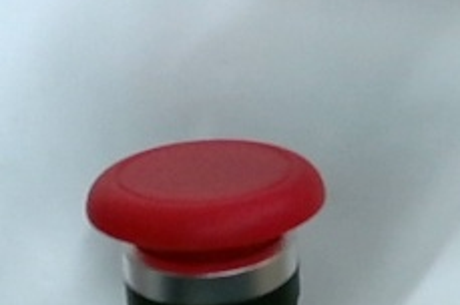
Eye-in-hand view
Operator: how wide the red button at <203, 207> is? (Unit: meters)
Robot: about 0.039 meters
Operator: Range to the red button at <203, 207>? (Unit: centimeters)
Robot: about 12.3 centimeters
